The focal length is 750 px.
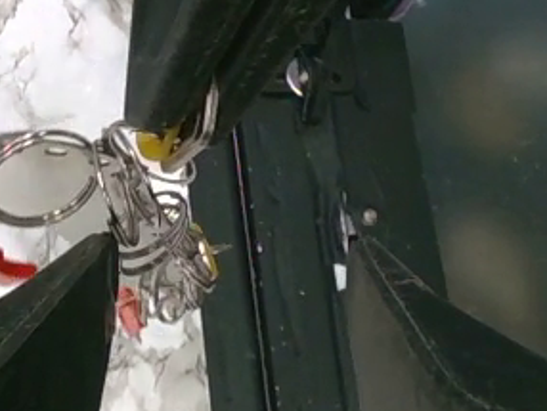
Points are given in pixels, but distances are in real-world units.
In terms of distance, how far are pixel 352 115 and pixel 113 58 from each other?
6.21 inches

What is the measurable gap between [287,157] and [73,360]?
36.6cm

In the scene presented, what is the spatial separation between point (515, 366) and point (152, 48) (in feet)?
0.23

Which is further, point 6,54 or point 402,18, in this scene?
point 402,18

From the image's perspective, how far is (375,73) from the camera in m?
0.50

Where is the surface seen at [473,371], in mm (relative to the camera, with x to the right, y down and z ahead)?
(22, 18, 83)

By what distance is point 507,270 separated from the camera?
0.50m

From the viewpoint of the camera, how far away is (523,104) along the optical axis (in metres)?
0.54

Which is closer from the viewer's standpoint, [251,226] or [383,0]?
[251,226]

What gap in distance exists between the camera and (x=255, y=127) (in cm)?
46.9

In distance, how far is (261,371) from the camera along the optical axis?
43.9 cm

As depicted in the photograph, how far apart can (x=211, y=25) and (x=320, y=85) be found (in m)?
0.38

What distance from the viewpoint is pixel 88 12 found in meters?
0.45

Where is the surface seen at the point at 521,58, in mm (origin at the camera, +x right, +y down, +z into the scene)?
(183, -109, 550)

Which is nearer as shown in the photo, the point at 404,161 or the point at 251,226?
the point at 251,226

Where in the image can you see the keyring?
(37, 178)

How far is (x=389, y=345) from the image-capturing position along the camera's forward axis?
0.10 metres

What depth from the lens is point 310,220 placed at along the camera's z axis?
46.6 cm
